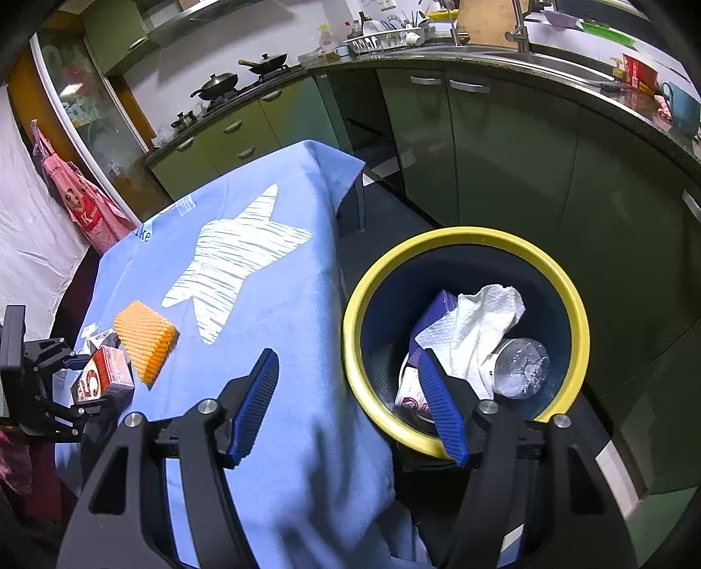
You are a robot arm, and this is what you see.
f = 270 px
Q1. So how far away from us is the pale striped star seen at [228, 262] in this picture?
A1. 0.28m, roughly.

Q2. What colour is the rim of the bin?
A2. The rim of the bin is yellow.

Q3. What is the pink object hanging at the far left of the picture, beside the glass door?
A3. An apron

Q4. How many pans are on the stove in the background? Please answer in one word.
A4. Two

